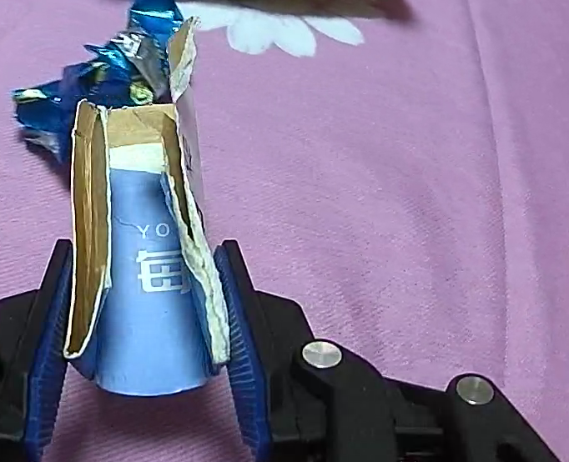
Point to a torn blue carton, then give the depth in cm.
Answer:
[148,261], 10.5 cm

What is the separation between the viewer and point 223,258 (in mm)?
108

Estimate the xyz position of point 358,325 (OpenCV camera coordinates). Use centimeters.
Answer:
(2.6, 3.2, 17.4)

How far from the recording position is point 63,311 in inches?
3.58

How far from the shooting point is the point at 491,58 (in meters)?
0.297

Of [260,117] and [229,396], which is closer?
[229,396]

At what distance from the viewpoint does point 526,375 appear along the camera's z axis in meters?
0.180

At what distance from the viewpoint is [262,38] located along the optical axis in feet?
0.803

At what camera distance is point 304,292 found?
0.572 feet

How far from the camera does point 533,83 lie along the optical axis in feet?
0.973

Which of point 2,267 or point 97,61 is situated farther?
point 97,61

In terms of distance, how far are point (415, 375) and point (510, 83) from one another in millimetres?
201

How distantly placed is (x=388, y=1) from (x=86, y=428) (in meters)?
0.290

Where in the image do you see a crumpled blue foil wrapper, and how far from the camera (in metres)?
[98, 82], 0.172 metres

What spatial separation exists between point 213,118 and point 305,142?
0.040 meters

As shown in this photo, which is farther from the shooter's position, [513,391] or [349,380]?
[513,391]

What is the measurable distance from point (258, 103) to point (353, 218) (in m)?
0.066

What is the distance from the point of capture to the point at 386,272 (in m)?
0.188

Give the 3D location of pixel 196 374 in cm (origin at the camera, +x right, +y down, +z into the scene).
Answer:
(-1.6, 2.9, 9.8)
